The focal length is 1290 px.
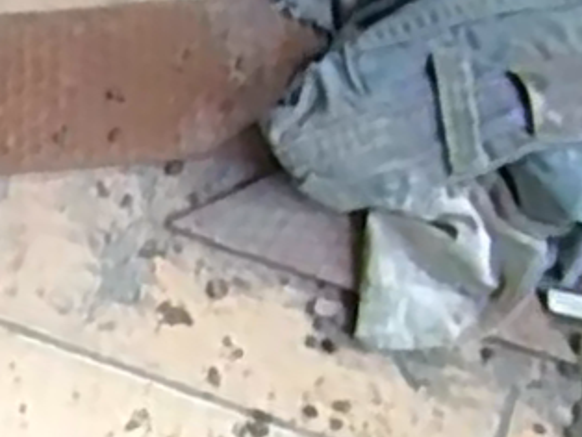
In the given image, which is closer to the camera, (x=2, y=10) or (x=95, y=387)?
(x=95, y=387)

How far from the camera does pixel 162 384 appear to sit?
640 millimetres

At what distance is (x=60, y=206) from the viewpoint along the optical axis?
0.67 m

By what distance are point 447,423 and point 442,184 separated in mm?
117

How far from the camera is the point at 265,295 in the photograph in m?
0.65

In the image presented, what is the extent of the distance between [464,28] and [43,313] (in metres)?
0.25

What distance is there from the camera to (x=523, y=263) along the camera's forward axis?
24.76 inches

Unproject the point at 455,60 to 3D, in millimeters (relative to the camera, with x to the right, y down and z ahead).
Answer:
(80, -77, 619)

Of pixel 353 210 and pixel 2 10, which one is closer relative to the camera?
pixel 353 210

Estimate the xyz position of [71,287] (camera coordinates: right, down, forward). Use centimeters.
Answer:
(-11.1, 3.5, 65.7)

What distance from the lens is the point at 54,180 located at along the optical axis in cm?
67.8

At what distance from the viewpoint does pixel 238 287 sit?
0.66 m

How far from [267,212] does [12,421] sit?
16.3 cm

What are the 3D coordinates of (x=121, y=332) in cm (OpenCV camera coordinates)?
(-8.5, 5.7, 65.0)

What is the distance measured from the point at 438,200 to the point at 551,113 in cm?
6.8

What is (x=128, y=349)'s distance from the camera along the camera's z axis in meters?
0.65

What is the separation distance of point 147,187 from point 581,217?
0.741 ft

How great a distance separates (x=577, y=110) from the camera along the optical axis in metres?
0.61

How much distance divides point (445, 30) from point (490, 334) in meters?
0.15

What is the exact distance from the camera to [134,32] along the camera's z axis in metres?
0.70

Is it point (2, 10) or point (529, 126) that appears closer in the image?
point (529, 126)
